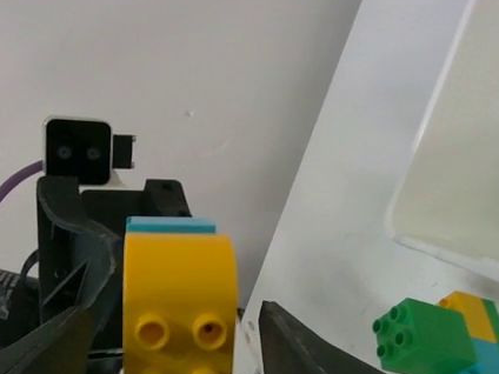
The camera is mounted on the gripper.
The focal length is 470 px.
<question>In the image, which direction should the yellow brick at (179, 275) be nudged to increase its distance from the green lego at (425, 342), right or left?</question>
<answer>Left.</answer>
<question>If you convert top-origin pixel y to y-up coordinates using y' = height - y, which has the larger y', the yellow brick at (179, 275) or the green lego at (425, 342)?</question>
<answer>The yellow brick.</answer>
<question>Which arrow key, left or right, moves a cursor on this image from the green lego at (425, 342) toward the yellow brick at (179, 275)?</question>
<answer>Left.</answer>
